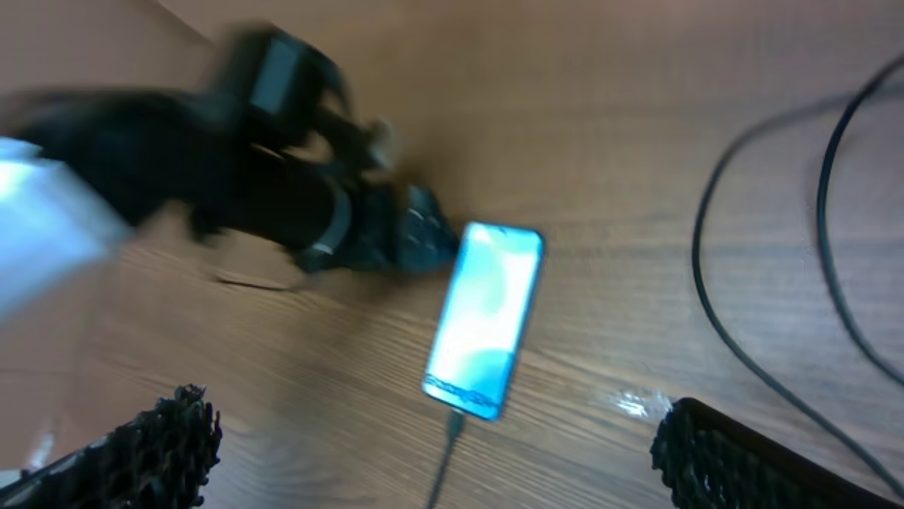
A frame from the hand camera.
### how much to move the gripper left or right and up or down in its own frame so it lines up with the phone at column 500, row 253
Right: 43 mm and down: 95 mm

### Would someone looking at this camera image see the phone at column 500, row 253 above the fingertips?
Yes

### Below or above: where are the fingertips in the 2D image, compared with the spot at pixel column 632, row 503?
Above

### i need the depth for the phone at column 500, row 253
397 mm

